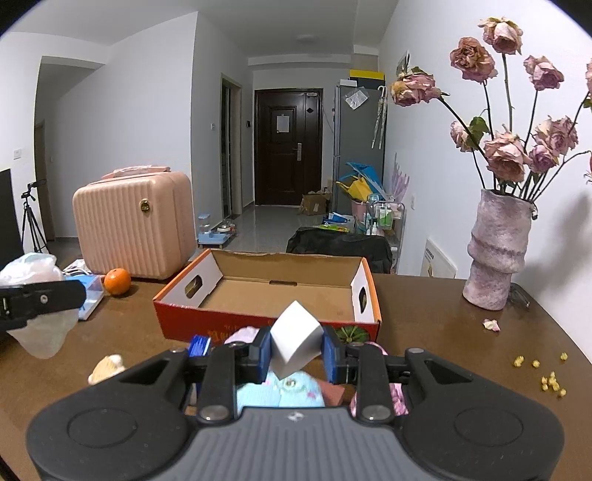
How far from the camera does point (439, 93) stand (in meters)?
0.293

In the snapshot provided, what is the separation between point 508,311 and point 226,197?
3.711 m

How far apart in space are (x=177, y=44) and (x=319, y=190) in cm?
331.8

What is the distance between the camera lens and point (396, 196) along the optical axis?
218.2cm

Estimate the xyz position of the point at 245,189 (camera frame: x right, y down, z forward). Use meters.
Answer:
(-0.834, -1.278, 4.351)

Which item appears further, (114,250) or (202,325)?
(114,250)

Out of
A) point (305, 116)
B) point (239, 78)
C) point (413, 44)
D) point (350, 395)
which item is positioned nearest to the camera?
point (350, 395)

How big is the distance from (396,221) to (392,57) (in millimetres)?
1732

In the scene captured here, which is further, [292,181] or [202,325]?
[292,181]

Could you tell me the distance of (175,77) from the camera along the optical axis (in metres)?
2.122

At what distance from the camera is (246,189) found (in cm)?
442.6

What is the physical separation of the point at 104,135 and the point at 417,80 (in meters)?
3.470

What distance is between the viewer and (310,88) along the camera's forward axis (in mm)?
3891

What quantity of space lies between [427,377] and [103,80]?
3859 mm

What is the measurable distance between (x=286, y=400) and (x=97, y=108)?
3744mm

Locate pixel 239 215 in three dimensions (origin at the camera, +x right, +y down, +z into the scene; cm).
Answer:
(-87.5, -79.7, 411.5)

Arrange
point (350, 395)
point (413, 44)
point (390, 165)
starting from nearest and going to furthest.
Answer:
point (350, 395) → point (413, 44) → point (390, 165)

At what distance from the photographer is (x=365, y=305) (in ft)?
1.397

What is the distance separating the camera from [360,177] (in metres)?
2.512

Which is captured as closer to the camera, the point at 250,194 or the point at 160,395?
the point at 160,395

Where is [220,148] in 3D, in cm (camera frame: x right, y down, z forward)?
(-97.7, -153.0, 322.0)

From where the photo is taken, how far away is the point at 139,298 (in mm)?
505

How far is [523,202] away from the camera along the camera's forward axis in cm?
36.3
